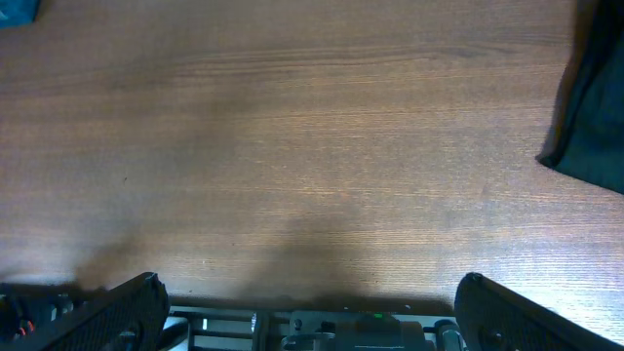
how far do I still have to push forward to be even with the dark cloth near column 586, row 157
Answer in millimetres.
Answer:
248 millimetres
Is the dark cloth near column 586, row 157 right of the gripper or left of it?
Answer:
Right
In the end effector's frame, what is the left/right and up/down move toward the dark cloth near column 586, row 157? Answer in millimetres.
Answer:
Right by 300 millimetres and down by 54 millimetres
